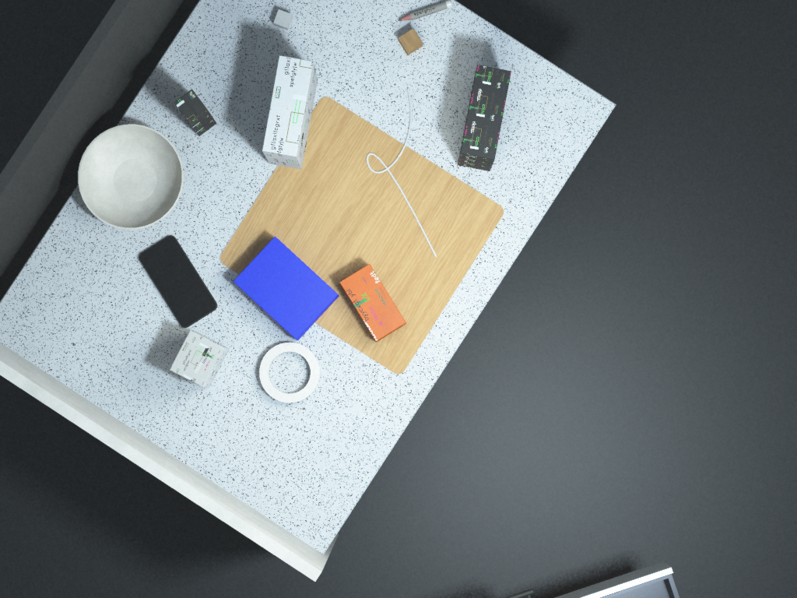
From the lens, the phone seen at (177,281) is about 3.9 m away.
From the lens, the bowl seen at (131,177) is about 3.9 m away.
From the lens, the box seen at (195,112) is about 3.7 m away.
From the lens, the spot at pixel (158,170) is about 3.9 m away.
